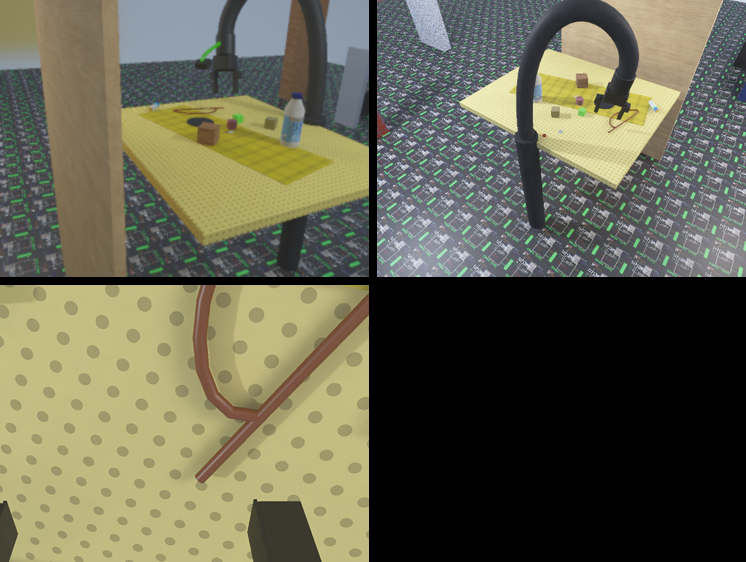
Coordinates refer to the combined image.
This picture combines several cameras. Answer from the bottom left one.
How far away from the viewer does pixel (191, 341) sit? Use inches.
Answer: 7.0 in
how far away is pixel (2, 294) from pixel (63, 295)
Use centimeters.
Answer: 2.8 cm
